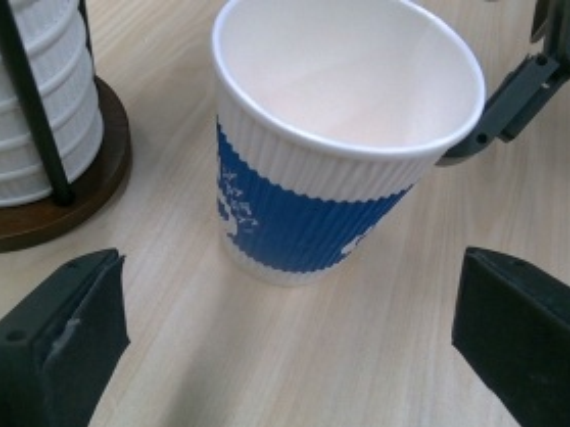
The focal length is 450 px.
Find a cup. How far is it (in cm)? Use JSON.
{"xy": [350, 84], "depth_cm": 16.0}
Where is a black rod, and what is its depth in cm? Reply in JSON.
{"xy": [7, 25], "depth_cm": 11.1}
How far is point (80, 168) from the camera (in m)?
0.181
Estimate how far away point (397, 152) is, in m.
0.105
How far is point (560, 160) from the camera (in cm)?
26.1
